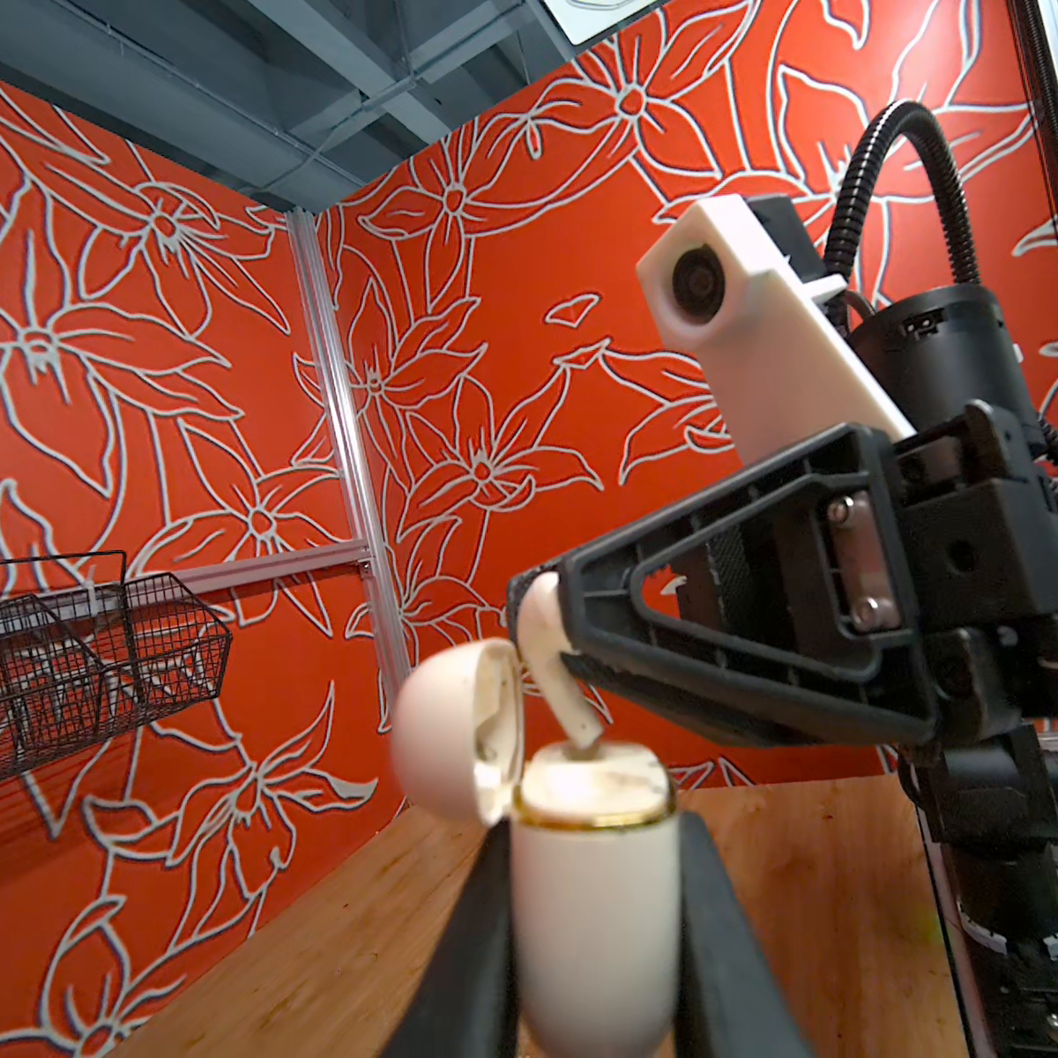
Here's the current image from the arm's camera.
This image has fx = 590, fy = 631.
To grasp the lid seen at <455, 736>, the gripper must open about 19 millimeters.
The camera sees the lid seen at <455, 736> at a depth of 81 millimeters.
